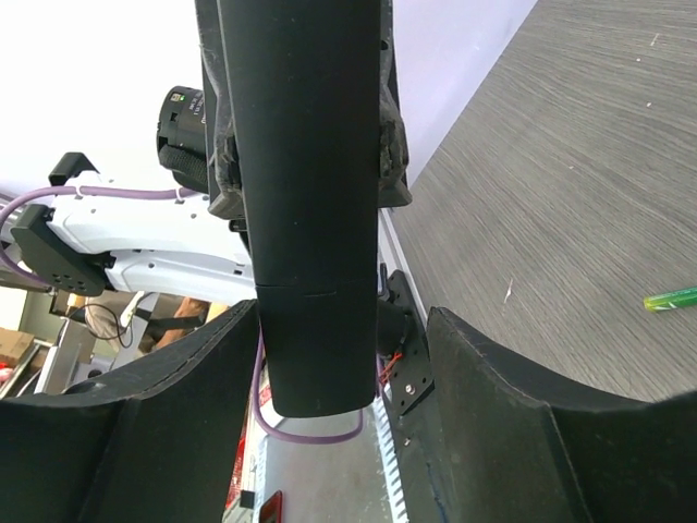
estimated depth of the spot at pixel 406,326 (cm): 49.5
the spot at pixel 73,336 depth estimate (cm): 67.5
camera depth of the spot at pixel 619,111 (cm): 35.8
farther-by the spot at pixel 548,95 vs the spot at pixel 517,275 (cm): 6.1
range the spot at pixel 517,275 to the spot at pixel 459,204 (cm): 16.2
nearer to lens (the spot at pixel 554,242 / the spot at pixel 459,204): spot at pixel 554,242
